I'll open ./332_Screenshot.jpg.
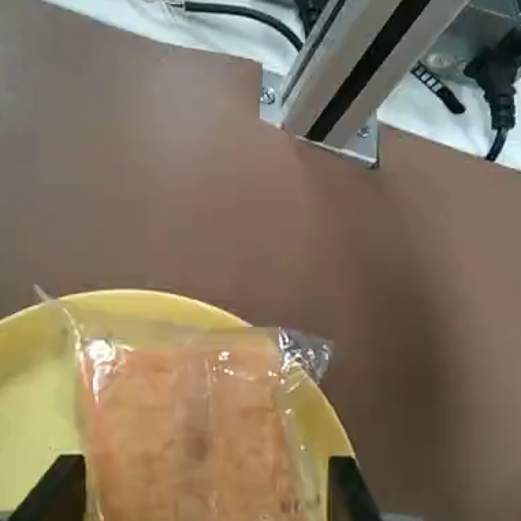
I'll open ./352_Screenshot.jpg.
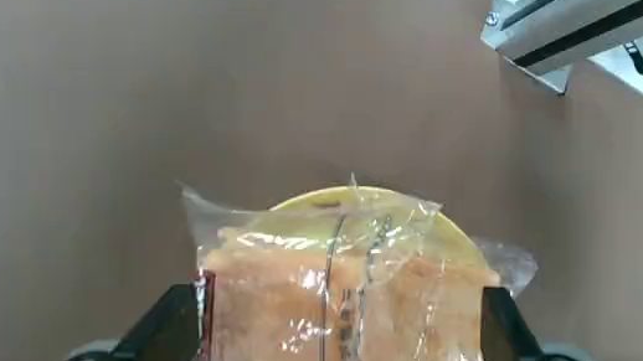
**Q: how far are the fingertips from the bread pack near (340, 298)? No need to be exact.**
3 cm

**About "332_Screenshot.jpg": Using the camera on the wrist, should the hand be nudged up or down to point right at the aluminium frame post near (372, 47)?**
up

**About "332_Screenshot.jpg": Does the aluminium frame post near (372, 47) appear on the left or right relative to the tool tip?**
right

